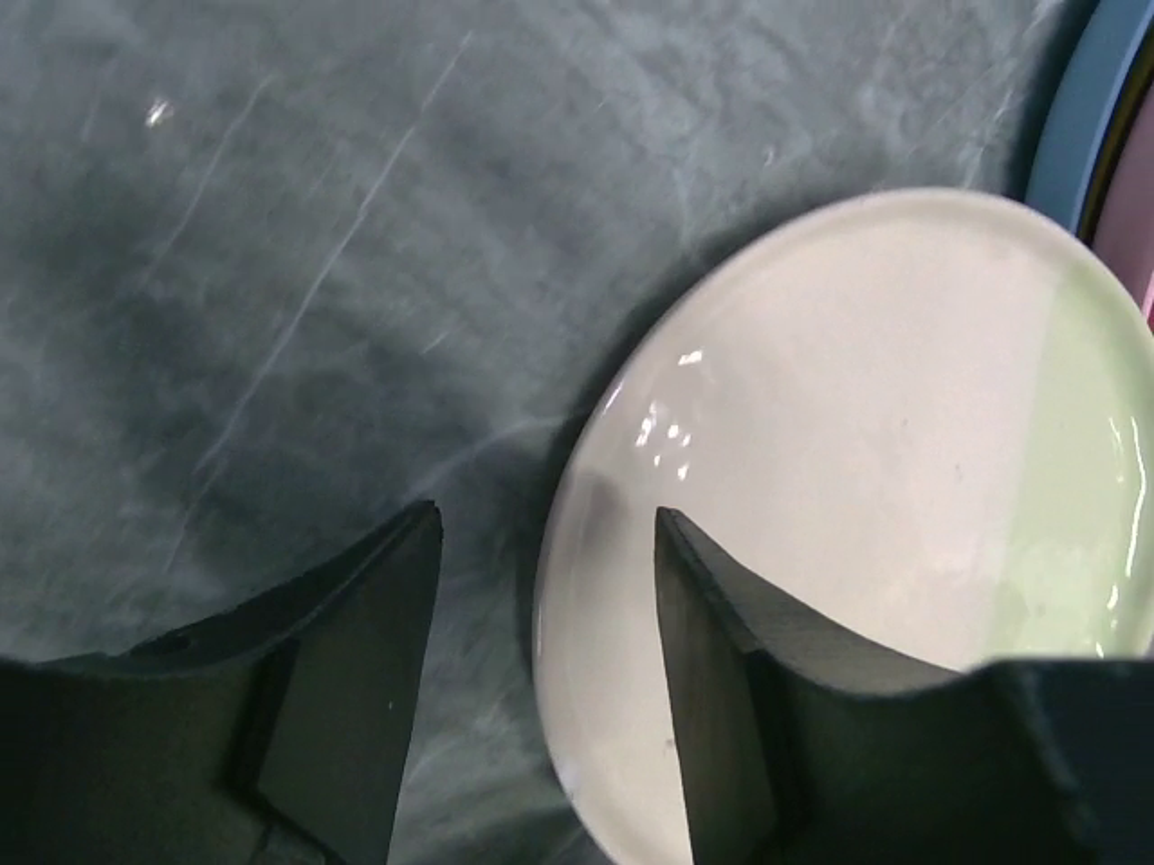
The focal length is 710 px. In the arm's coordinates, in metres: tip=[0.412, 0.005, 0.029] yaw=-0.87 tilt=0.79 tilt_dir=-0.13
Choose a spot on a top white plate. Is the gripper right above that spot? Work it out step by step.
Top white plate: at (895, 404)
Where the gripper would land: (503, 490)
Offset right in the image ≈ 0.112 m
Offset up in the image ≈ 0.006 m
Image right, in the arm's axes = (cos(yaw), sin(yaw)) = (cos(-0.87), sin(-0.87)) = (0.645, -0.764)
Image up, in the arm's axes = (-sin(yaw), cos(yaw)) = (0.764, 0.645)
Move = offset right · image right + offset up · image up = 0.112 · (0.645, -0.764) + 0.006 · (0.764, 0.645) = (0.077, -0.082) m
Target = tip + move = (0.412, 0.005) + (0.077, -0.082) = (0.489, -0.077) m
Distance to move = √(0.077² + (-0.082)²) = 0.112 m
Lined up (within 0.02 m)? 0.112 ≥ 0.02, so no
